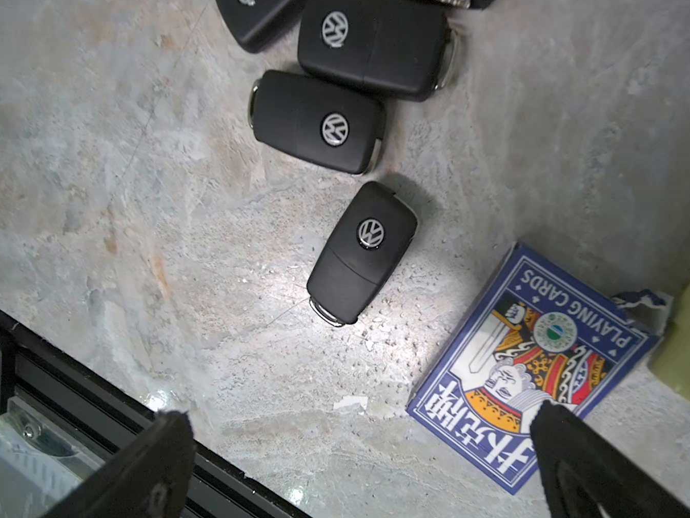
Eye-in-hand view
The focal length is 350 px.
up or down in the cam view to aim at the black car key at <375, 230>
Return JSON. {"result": "up"}
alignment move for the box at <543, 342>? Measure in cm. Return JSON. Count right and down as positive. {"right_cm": 7.5, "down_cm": -0.1}
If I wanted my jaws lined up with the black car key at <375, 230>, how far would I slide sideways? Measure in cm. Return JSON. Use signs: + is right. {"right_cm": 0.6}
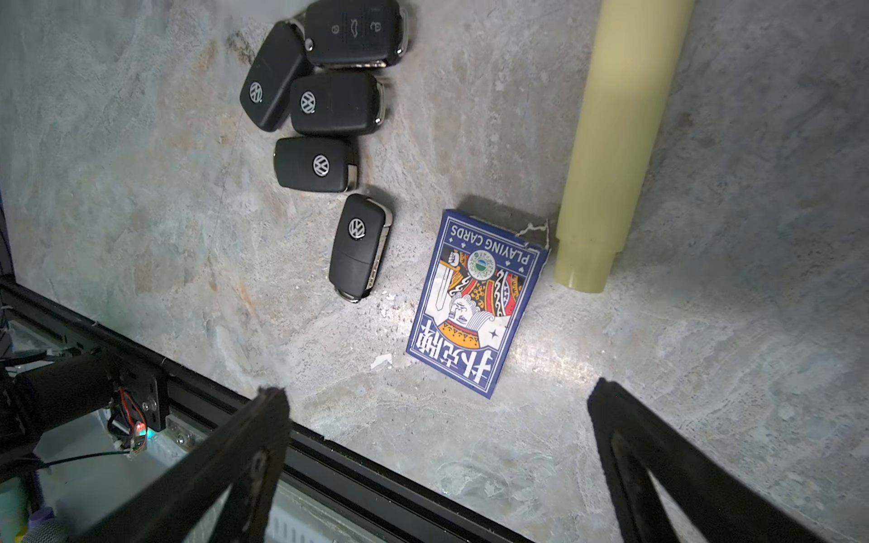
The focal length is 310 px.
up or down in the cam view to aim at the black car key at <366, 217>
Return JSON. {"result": "up"}
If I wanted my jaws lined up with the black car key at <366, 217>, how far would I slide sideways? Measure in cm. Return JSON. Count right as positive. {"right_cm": -4.8}
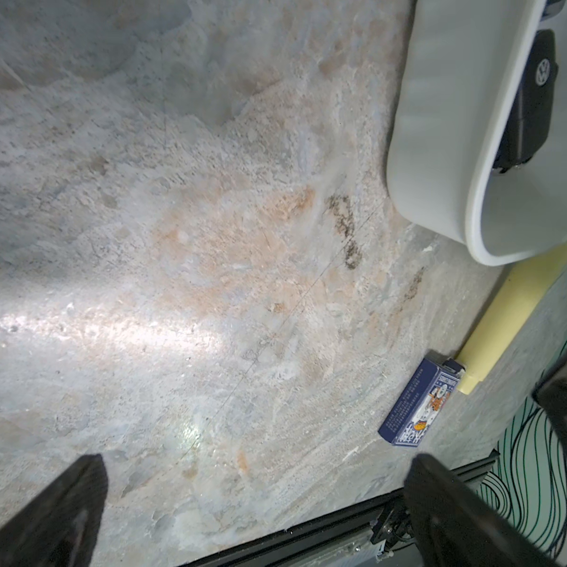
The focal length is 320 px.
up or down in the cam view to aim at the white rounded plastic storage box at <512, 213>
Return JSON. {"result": "up"}
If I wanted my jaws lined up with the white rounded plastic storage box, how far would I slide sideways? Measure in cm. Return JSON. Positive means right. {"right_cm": 18.3}
